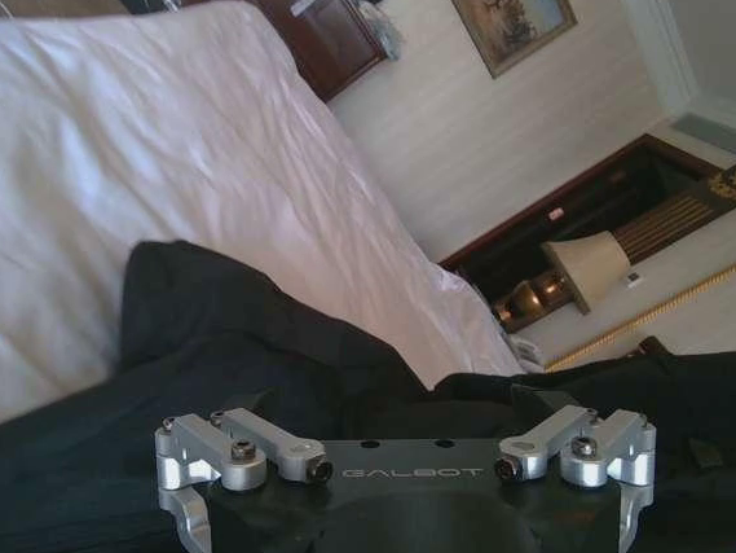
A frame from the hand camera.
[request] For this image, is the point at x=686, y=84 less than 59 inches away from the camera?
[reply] No
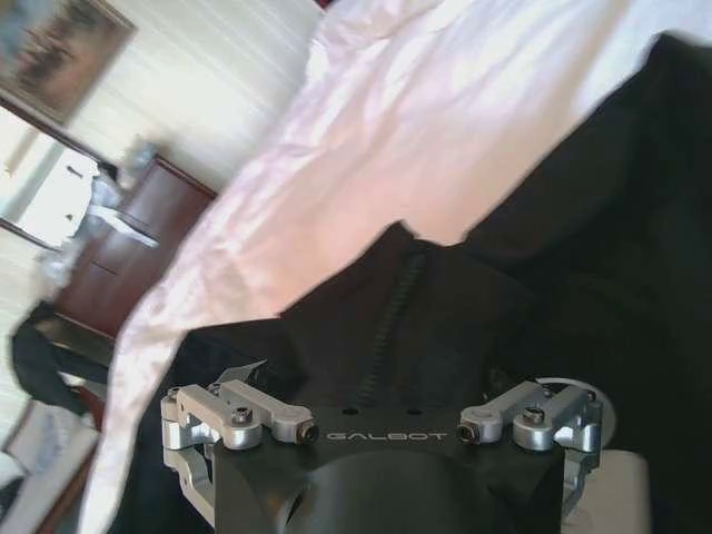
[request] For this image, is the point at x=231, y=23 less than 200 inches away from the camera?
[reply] Yes
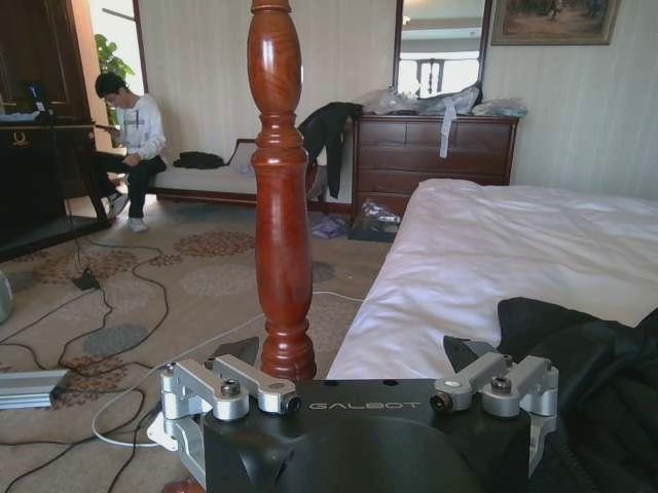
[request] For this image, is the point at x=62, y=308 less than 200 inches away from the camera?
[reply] Yes
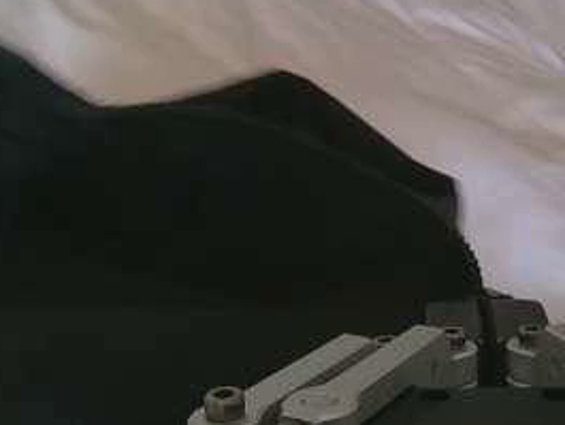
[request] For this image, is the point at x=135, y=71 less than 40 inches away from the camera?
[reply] Yes
